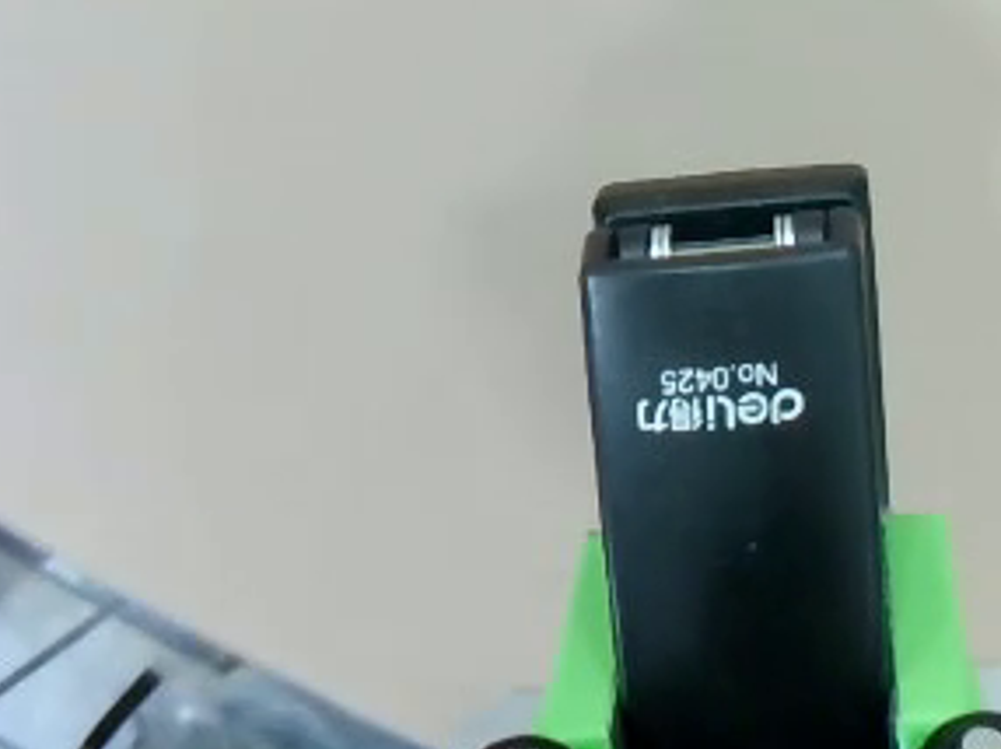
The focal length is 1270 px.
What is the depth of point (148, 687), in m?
1.52
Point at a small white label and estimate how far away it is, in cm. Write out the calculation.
Location: (701, 393)
Endpoints: (637, 402), (804, 392)
Size in the image = √((804 - 637)² + (402 - 392)²) = 167 px
Real size ≈ 1.6 cm
Depth = focal length × real size / size in the image = 1270 × 1.6 / 167 = 12.2 cm
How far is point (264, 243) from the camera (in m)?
0.37
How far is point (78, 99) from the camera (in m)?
0.37
